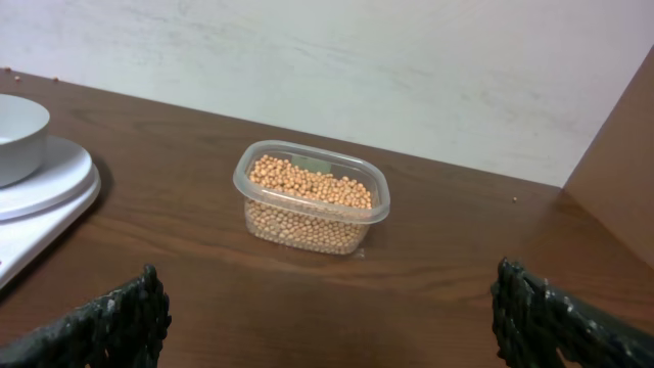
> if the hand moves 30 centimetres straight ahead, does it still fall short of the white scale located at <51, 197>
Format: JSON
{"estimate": false}
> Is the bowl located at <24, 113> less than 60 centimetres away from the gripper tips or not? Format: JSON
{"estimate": true}
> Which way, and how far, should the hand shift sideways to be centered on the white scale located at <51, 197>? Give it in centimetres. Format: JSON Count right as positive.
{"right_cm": -23.3}
